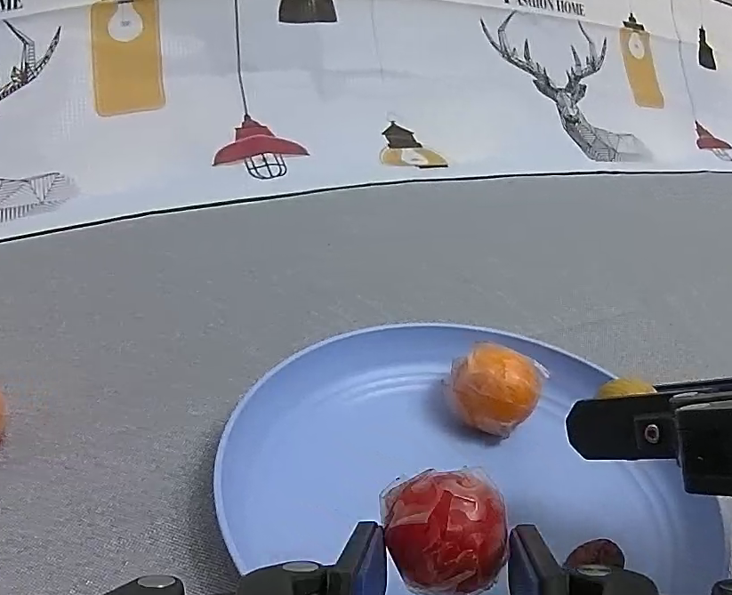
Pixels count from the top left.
Question: Need to know the nearer one: pixel (150, 124) or pixel (707, 311).
Options: pixel (150, 124) | pixel (707, 311)
Answer: pixel (707, 311)

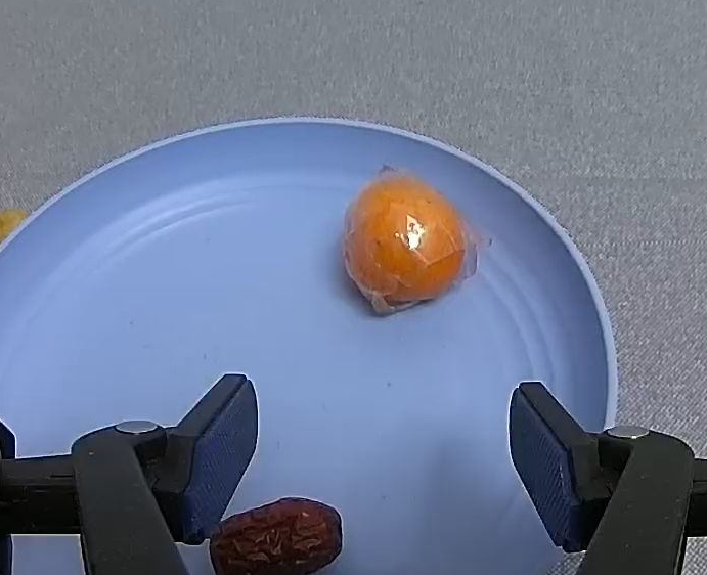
Question: Need to know the nearer one: pixel (473, 428) or pixel (259, 112).
Options: pixel (473, 428) | pixel (259, 112)
Answer: pixel (473, 428)

